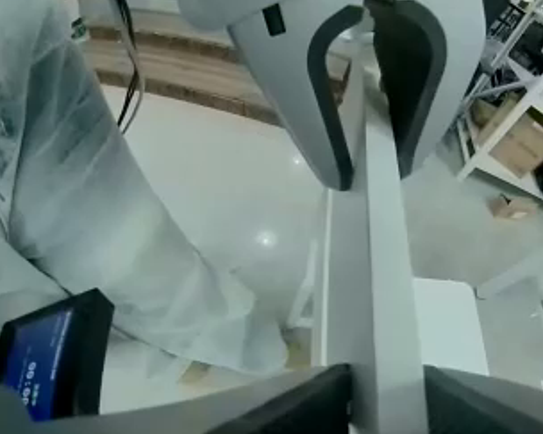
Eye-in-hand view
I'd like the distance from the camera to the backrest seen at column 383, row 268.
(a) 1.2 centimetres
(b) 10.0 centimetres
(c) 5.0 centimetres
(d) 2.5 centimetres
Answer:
(b) 10.0 centimetres
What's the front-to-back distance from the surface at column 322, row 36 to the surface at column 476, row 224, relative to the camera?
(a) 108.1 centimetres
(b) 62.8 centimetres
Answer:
(a) 108.1 centimetres
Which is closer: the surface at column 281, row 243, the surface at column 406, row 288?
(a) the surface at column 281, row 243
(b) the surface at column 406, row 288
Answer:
(b) the surface at column 406, row 288
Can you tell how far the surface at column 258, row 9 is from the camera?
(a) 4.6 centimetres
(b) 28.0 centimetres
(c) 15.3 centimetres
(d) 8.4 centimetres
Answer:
(d) 8.4 centimetres
